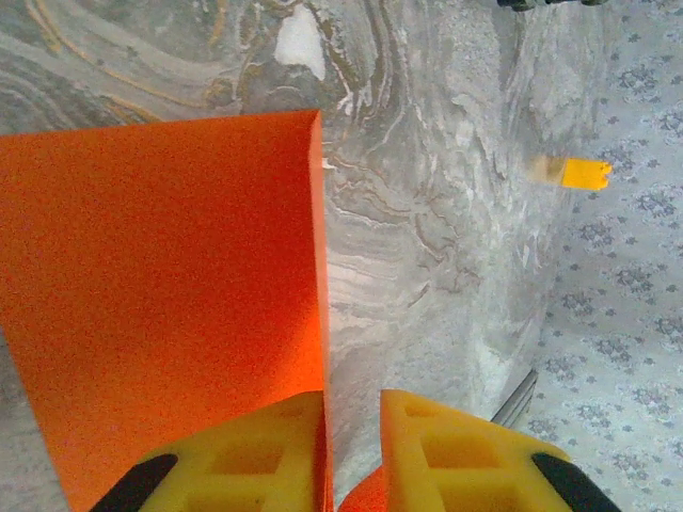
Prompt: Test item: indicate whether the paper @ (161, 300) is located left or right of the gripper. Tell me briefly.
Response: For the paper, it's left.

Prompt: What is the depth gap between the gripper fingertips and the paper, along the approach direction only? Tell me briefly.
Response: 0.017 m forward.

